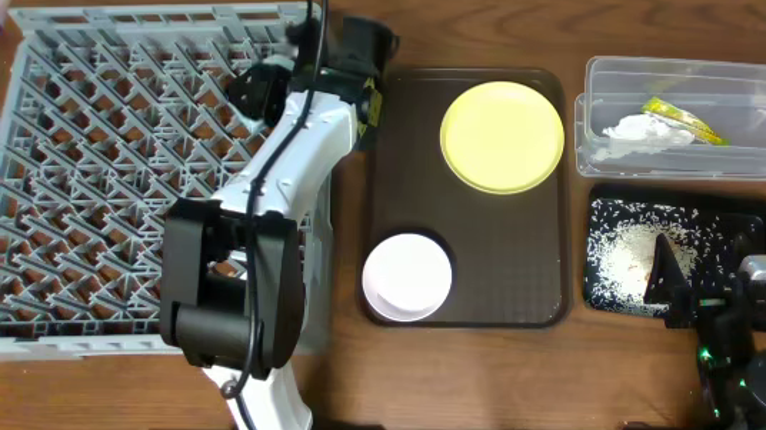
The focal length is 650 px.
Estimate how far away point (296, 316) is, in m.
0.532
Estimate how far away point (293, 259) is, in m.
0.497
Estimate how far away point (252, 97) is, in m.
0.748
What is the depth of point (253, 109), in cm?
73.9
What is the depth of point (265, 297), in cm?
47.7
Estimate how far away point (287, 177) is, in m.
0.527
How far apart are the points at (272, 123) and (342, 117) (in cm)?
19.3
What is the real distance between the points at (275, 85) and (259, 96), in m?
0.025
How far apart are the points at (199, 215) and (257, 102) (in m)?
0.287
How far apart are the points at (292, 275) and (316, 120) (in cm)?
15.7
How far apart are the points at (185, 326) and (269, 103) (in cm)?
32.2
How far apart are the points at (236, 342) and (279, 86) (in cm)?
35.4
